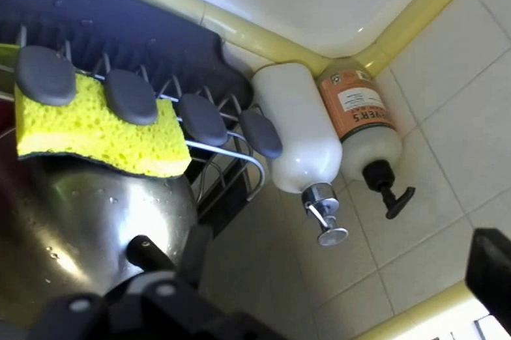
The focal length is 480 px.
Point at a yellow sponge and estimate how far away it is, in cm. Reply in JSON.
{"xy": [78, 129], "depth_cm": 31.3}
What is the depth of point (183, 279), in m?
0.125
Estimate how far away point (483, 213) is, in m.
0.410
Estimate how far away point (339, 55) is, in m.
0.529
